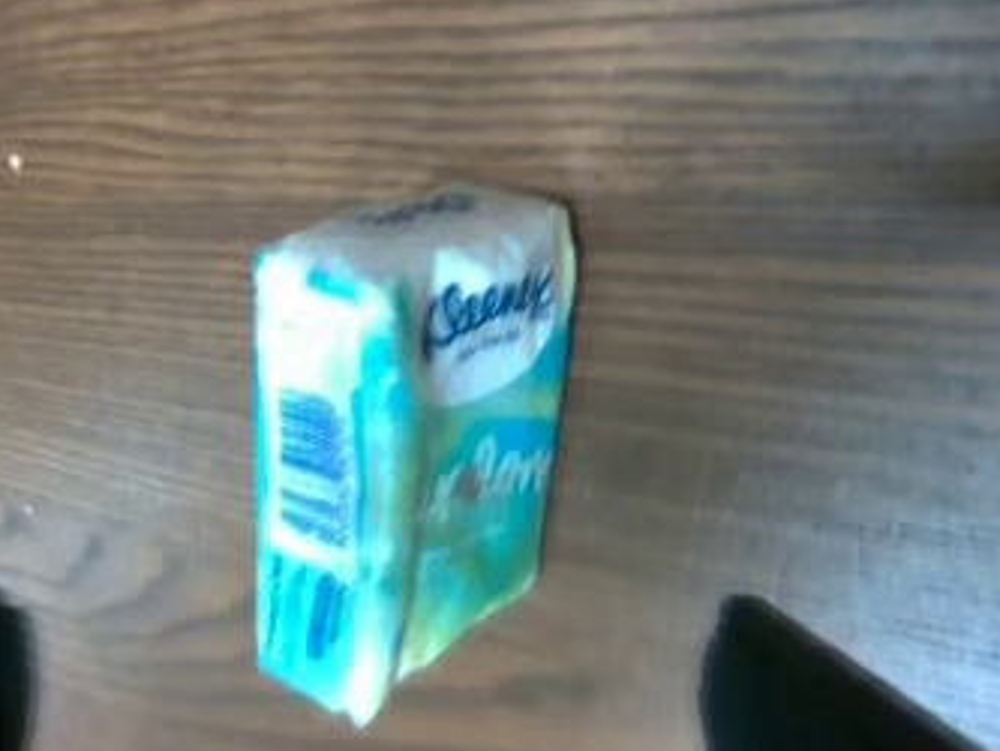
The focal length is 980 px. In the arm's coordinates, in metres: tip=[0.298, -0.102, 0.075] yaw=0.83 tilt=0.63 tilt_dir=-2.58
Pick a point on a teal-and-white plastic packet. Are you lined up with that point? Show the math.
Teal-and-white plastic packet: pixel (409, 295)
Spot straight below the gripper: (644, 383)
Gap right in the picture: about -0.017 m
Gap up in the picture: about 0.023 m
Picture right, in the arm's axes = (cos(yaw), sin(yaw)) = (cos(0.83), sin(0.83)) = (0.675, 0.738)
Picture up, in the arm's axes = (-sin(yaw), cos(yaw)) = (-0.738, 0.675)
Move = gap right * picture right + gap up * picture up = -0.017 * (0.675, 0.738) + 0.023 * (-0.738, 0.675) = (-0.028, 0.003) m
Goal = tip + move = (0.298, -0.102) + (-0.028, 0.003) = (0.270, -0.099) m
Distance to move = sqrt((-0.028)^2 + 0.003^2) = 0.028 m
Lined up (within 0.02 m)? 0.028 >= 0.02, so no
